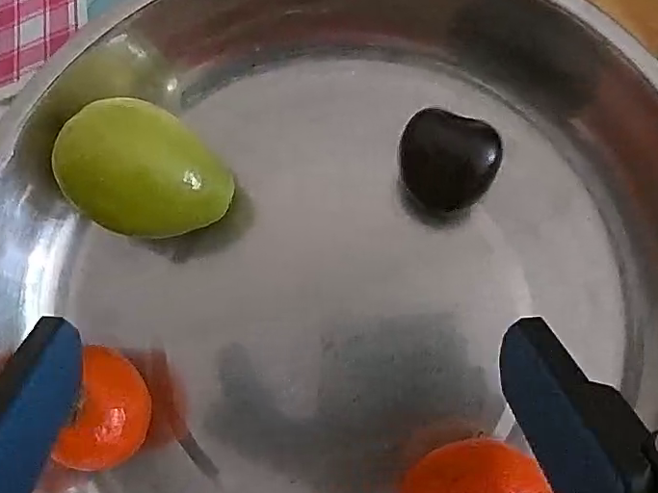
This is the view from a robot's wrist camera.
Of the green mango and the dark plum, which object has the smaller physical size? The dark plum
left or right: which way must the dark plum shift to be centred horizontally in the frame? Left
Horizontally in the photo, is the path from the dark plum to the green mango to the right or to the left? Left
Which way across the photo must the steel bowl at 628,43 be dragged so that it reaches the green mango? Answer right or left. Left
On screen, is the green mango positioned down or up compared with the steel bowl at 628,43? Down
